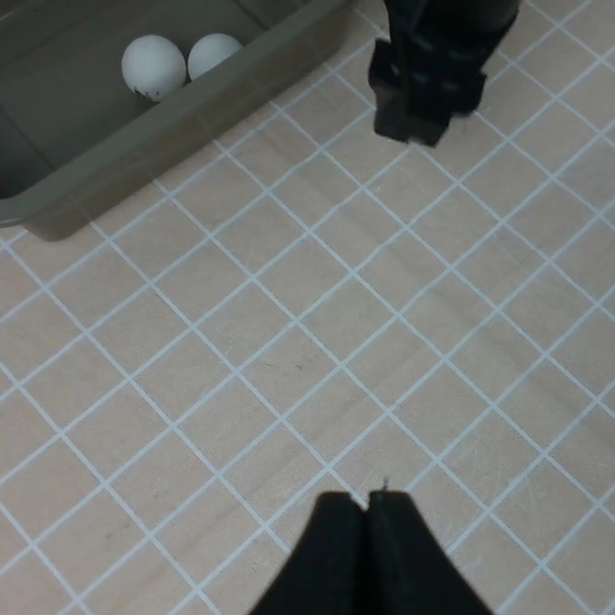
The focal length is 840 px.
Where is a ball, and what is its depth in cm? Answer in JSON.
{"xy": [153, 59], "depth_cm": 52.1}
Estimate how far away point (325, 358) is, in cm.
49.5
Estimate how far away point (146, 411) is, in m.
0.48
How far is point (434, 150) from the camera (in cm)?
55.1
